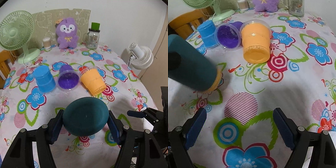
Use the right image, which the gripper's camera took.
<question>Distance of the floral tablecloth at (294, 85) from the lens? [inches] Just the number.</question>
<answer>6.5</answer>
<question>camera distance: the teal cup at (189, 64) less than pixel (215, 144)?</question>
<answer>yes</answer>
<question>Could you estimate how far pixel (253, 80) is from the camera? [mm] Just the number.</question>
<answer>187</answer>
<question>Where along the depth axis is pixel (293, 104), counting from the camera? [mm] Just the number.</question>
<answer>149</answer>
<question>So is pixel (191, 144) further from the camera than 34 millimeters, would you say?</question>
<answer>yes</answer>
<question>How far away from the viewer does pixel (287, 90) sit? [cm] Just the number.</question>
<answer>16.5</answer>
